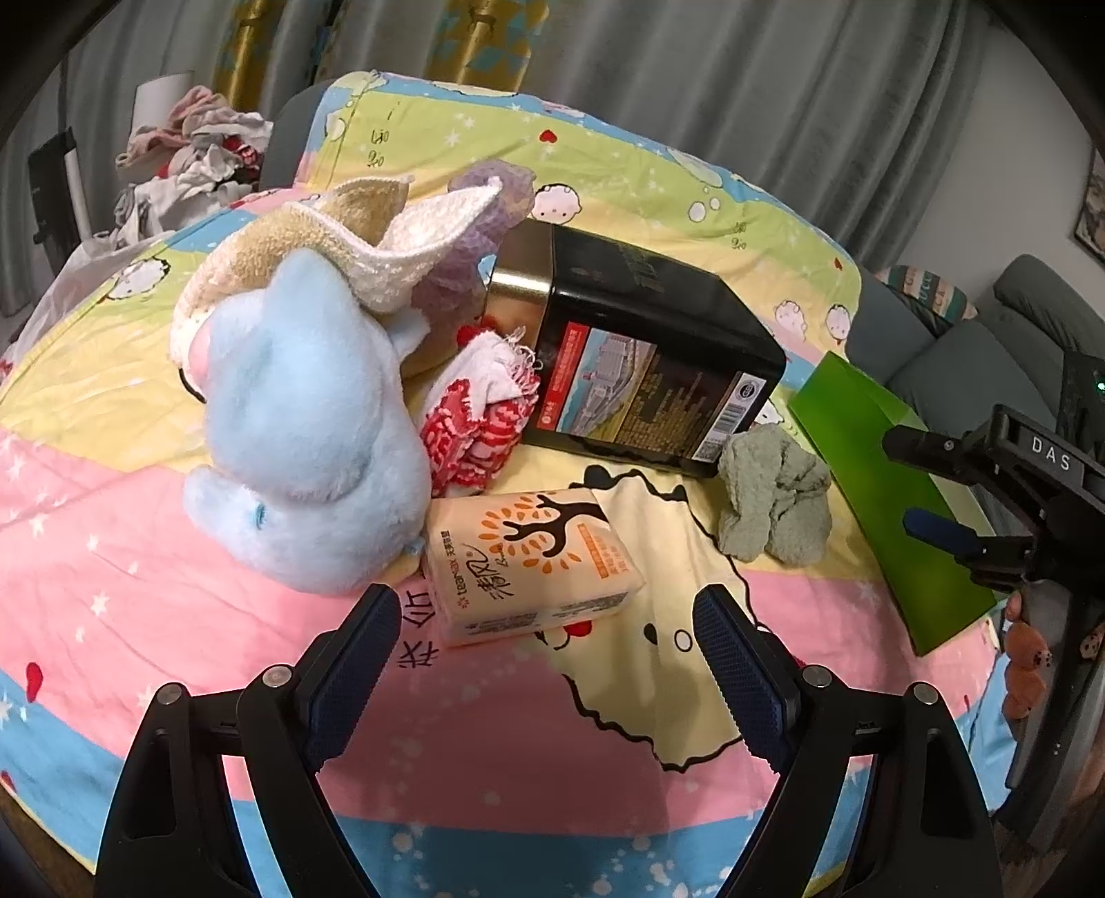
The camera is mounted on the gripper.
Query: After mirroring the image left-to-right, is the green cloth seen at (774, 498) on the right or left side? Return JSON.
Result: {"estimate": "left"}
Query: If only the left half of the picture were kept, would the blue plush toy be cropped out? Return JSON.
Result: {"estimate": "no"}
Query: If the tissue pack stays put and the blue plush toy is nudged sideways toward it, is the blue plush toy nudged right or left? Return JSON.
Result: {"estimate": "right"}
